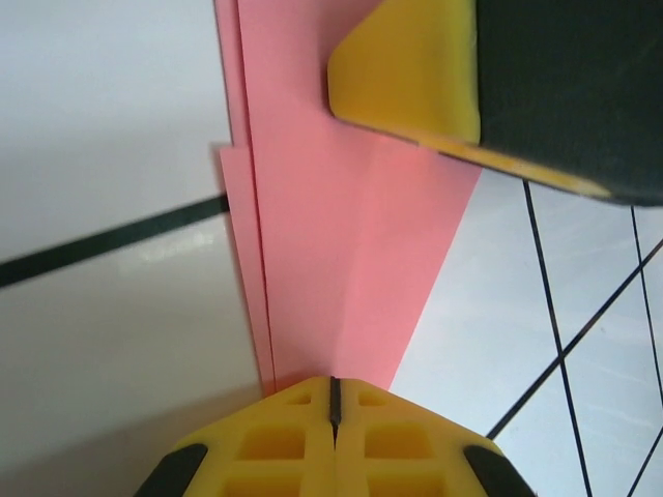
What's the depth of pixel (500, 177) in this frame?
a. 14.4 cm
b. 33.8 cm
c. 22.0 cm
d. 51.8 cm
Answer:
a
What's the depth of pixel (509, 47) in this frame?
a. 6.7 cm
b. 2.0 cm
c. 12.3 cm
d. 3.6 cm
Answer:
a
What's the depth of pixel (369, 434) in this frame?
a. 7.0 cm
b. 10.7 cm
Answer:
a
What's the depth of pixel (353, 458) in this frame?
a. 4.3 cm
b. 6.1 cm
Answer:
b
